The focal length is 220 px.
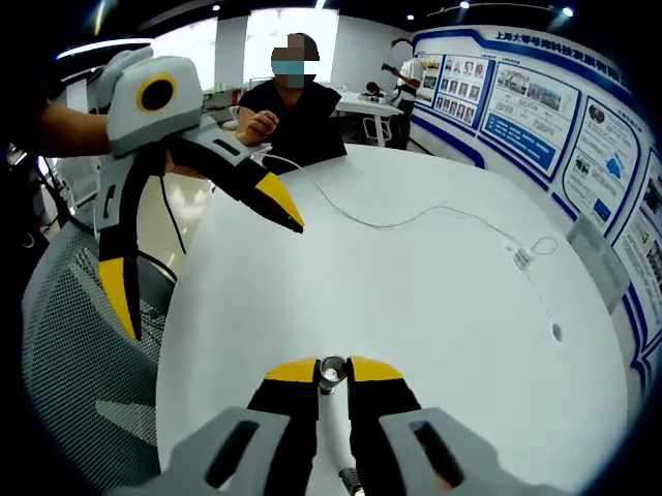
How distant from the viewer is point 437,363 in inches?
7.78

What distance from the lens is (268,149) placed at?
0.407m

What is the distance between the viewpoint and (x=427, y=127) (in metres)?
3.021

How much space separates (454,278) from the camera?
286mm

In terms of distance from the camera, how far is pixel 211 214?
326mm

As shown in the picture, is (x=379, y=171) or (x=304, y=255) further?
(x=379, y=171)

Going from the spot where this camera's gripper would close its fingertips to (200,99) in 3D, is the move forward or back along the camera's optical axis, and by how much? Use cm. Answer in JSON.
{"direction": "back", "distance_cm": 2.0}

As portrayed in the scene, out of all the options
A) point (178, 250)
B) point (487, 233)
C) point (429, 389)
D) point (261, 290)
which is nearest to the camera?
point (429, 389)

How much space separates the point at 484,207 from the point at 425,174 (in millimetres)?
189

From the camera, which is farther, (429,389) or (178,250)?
(178,250)

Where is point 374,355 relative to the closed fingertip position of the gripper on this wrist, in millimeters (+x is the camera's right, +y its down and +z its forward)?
(36, 39, 75)

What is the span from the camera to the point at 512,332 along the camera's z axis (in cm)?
22.6

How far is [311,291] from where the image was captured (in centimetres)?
24.8

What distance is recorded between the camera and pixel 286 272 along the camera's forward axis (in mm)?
263

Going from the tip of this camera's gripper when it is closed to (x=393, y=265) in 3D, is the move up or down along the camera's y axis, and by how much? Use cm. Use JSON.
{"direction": "up", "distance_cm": 4.9}

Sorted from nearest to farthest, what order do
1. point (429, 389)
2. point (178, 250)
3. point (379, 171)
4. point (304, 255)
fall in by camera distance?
point (429, 389), point (304, 255), point (379, 171), point (178, 250)

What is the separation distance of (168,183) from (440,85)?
13.282ft

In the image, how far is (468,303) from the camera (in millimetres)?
257

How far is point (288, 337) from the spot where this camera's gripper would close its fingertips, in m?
0.098

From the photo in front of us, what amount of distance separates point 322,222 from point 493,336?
306 mm

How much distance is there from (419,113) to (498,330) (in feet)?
13.709

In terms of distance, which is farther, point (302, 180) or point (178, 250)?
point (178, 250)

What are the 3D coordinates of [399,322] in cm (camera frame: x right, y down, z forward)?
(7.3, 7.6, 23.1)

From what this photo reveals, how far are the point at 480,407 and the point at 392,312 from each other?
0.164 meters

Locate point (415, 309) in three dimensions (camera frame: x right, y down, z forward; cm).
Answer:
(9.7, 6.5, 24.5)

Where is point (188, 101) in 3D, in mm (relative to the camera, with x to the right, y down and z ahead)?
(-102, -108, 98)

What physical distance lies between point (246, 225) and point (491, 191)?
73.3 centimetres
